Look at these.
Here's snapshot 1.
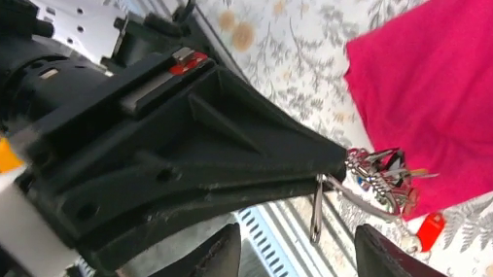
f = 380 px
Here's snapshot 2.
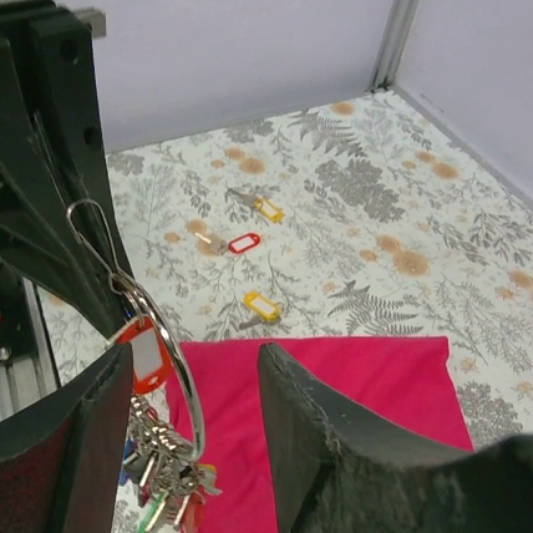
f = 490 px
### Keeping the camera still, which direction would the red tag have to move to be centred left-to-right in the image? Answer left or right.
Right.

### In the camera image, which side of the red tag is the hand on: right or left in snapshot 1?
Left.

